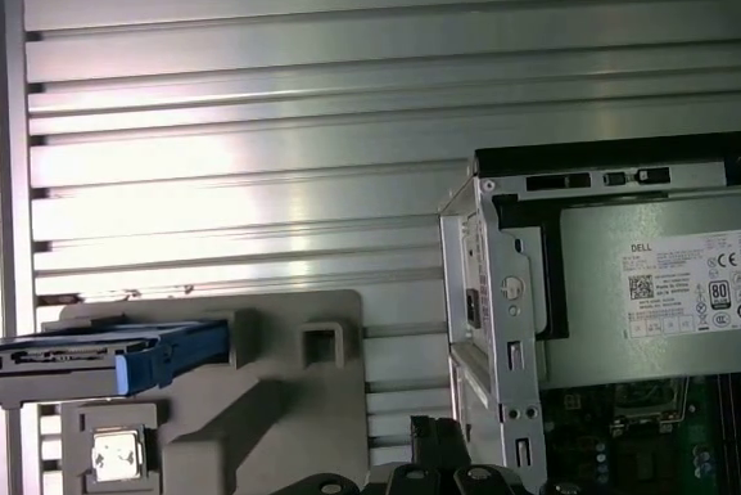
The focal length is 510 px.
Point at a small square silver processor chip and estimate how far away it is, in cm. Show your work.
Location: (117, 451)
Edge pixels: (91, 457), (142, 453)
Size in the image = sqrt((142 - 91)^2 + (457 - 453)^2) = 51 px
Actual size ≈ 3.5 cm
Distance = focal length * actual size / size in the image = 510 * 3.5 / 51 = 35.0 cm
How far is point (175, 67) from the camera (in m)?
0.380
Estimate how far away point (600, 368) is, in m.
0.215
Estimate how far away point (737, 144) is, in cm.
20.9
